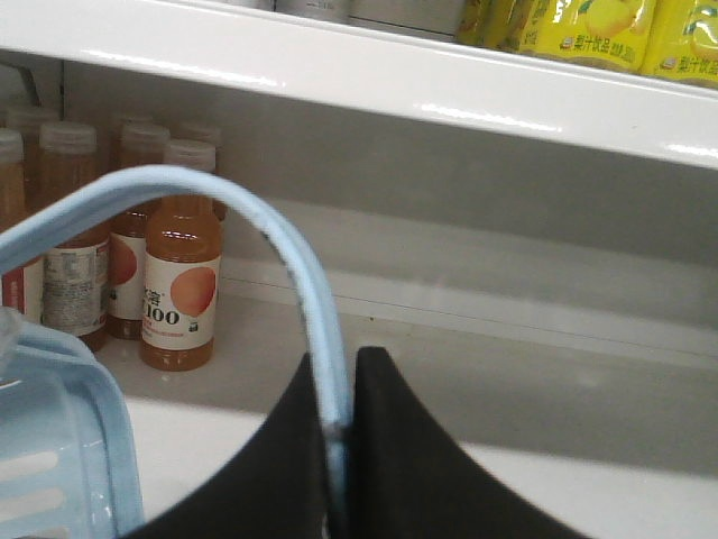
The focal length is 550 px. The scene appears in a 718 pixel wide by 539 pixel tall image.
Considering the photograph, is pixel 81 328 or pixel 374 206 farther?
pixel 374 206

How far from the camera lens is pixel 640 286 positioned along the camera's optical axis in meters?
0.64

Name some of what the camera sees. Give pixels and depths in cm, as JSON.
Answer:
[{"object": "light blue basket", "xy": [79, 372], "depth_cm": 18.9}]

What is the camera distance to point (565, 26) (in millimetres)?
326

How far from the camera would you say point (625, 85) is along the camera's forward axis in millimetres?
233

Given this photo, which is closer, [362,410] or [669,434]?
[362,410]

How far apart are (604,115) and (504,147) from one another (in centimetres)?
35.8

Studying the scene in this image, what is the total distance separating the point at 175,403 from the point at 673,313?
558 mm

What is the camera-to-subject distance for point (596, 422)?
0.53 m

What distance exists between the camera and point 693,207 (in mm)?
604

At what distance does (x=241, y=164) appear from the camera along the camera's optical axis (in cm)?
59.1

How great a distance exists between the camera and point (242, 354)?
522 millimetres

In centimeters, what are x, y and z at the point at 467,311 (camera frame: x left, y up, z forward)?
(-14.2, -8.0, 66.2)

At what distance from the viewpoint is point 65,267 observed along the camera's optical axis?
469 millimetres

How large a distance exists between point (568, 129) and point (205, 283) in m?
0.34

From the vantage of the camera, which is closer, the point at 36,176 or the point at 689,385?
the point at 36,176

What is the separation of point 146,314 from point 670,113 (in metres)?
0.41

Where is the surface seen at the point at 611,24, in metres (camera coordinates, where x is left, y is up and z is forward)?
(-0.148, 0.124, 0.315)
